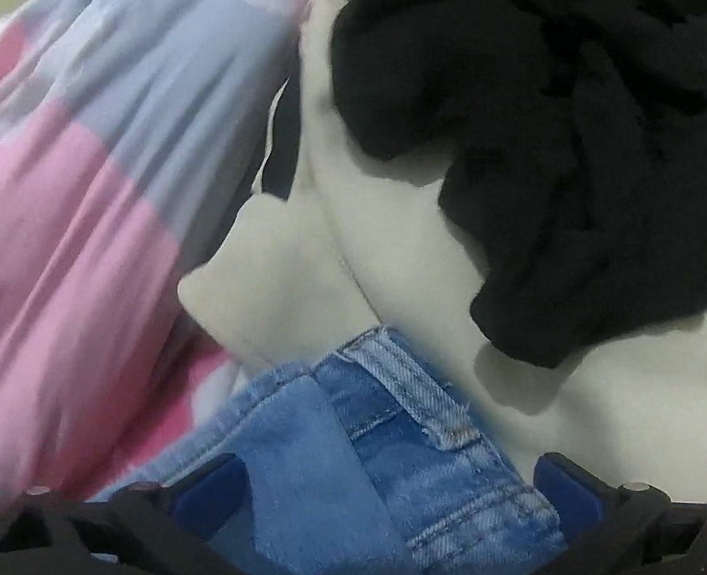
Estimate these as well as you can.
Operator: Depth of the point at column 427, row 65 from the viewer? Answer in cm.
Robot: 15.8
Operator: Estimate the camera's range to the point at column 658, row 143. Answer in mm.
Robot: 126
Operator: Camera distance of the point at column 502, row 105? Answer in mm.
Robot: 142
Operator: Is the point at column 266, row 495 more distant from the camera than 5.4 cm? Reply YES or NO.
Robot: YES
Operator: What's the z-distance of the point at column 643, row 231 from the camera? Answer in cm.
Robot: 12.3
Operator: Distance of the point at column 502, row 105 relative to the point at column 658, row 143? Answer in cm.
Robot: 5.1
